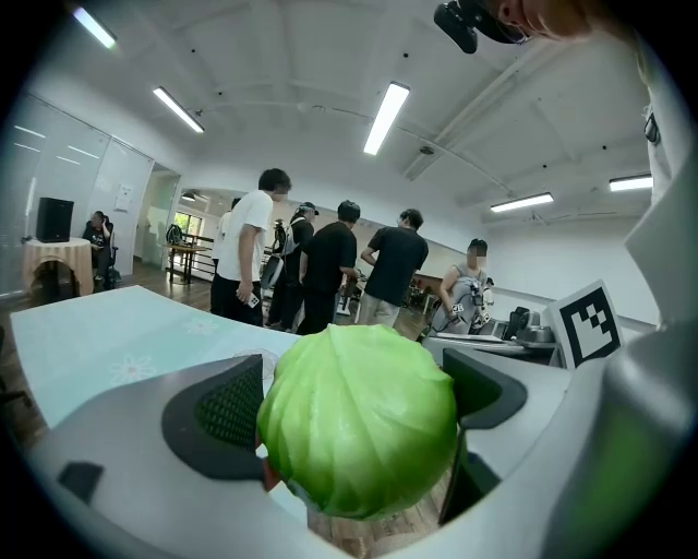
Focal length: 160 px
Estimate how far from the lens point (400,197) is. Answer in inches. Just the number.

131.2

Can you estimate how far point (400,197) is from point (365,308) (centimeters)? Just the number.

291.6

